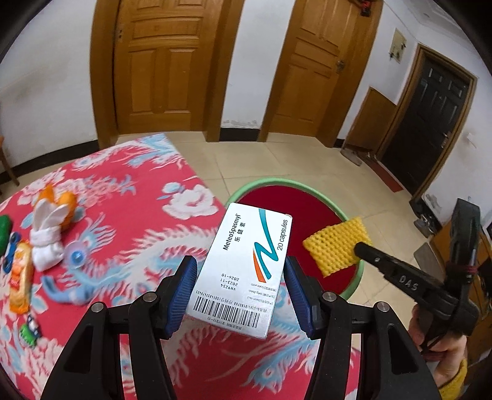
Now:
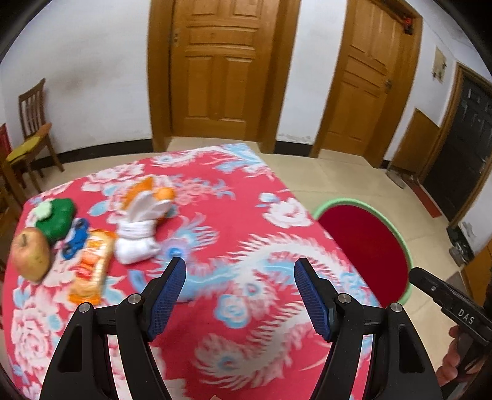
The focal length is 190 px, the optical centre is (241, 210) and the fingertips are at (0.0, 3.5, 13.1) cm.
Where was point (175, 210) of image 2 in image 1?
[82, 213]
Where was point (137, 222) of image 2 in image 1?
[42, 230]
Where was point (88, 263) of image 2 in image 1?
[16, 273]
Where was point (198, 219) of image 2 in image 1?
[100, 219]
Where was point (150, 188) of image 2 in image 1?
[52, 195]
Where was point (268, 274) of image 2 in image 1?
[160, 273]
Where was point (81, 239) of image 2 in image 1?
[13, 252]
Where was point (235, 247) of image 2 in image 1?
[128, 245]
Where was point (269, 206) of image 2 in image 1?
[171, 197]
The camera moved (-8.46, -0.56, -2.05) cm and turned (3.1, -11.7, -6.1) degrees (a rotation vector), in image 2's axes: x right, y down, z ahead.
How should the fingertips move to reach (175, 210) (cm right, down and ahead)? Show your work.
Same point in image 1: (82, 213)
Lens distortion: too large to triangulate
Depth ≈ 26.0 cm
Right of the camera ≈ -9.5 cm
Down from the camera ≈ 0.1 cm
Offset = (right, down, depth) - fingertips = (-9.5, 0.1, 26.0) - (0.0, 3.5, 13.1) = (-9.5, -3.4, 12.9) cm
Would closing now pinch that exact spot? no
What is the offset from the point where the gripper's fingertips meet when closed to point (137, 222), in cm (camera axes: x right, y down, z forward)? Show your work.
Same point in image 1: (42, 230)
Lens distortion: too large to triangulate
Depth ≈ 18.5 cm
Right of the camera ≈ -11.3 cm
Down from the camera ≈ 1.3 cm
Offset = (right, down, depth) - fingertips = (-11.3, 1.3, 18.5) - (0.0, 3.5, 13.1) = (-11.3, -2.2, 5.4) cm
Would closing now pinch that exact spot? no
